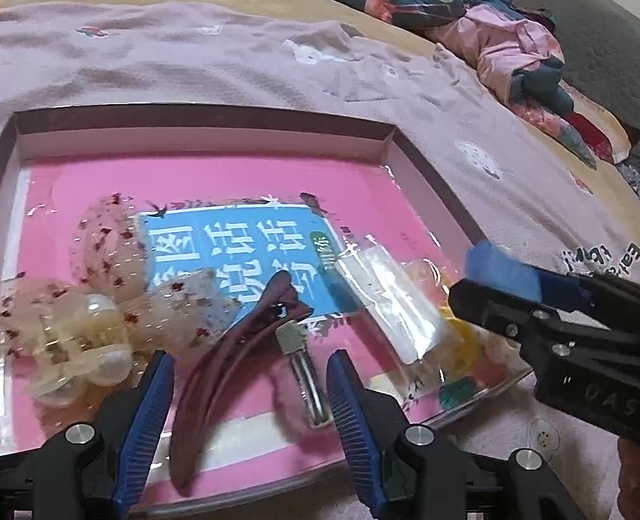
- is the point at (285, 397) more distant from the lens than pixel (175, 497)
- yes
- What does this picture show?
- Black grippers with blue pads are positioned around a pink-based tray holding a sheer bow, a maroon clip-like item and other small things.
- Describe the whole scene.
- A shallow tray with a pink base and a blue label with white characters sits on a pale, patterned cloth. In it are a sheer speckled bow with pearl-like beads, a dark maroon clip-like item, a small metal piece and some clear plastic packaging. Black gripper jaws with blue ridged pads reach in from the edges, and colourful fabric is bunched up in the background.
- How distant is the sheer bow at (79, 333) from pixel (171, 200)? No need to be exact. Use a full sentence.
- In the real scene, pixel (171, 200) and the sheer bow at (79, 333) are separated by 0.13 meters, point to point.
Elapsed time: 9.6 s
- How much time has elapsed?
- 9.6 s
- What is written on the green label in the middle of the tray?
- The label is mostly blue, not green.
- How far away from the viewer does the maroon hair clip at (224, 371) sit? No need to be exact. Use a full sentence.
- The maroon hair clip at (224, 371) sits 0.14 meters from the camera.
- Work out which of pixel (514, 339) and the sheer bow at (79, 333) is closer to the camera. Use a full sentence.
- Pixel (514, 339) and the sheer bow at (79, 333) differ in depth, and the closer of them is the sheer bow at (79, 333).
